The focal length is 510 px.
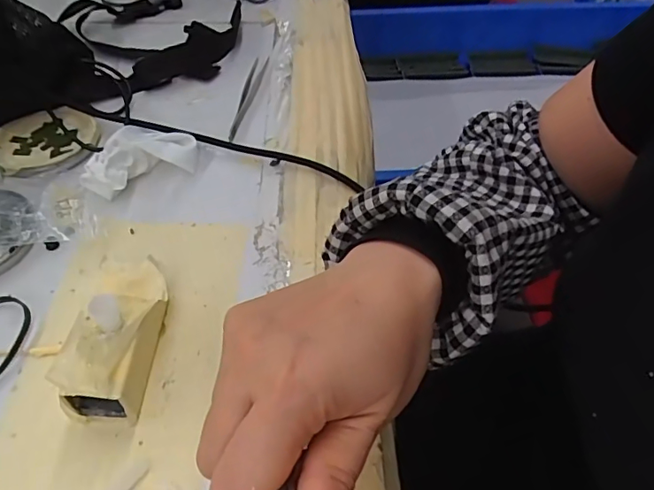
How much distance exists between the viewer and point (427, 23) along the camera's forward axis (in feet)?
2.563

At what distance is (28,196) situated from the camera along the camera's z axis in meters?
0.337

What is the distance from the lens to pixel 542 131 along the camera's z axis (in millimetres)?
335

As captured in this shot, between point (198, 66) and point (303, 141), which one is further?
point (198, 66)

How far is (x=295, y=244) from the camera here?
13.18 inches

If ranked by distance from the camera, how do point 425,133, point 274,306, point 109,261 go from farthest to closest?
point 425,133 > point 109,261 > point 274,306

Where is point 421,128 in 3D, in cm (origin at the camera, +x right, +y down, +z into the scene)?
(13.7, -17.0, 75.4)

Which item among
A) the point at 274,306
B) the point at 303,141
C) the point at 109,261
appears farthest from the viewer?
the point at 303,141

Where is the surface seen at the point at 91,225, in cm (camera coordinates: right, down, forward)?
(-15.7, -1.3, 32.9)

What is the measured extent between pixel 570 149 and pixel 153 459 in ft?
0.959

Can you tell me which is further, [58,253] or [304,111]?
[304,111]

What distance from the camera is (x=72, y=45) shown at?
417 millimetres

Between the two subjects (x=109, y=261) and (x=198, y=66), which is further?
(x=198, y=66)

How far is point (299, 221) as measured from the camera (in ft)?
1.144

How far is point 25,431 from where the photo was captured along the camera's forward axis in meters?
0.247

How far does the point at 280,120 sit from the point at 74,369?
260mm

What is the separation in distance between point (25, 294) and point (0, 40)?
0.211 metres

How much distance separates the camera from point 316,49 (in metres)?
0.492

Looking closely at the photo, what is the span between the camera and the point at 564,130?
319mm

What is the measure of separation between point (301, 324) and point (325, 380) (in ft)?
0.085

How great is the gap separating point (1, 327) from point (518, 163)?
0.322 meters

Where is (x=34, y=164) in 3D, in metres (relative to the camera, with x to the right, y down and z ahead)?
(-0.224, -0.061, 0.375)

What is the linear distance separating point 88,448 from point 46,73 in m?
0.309
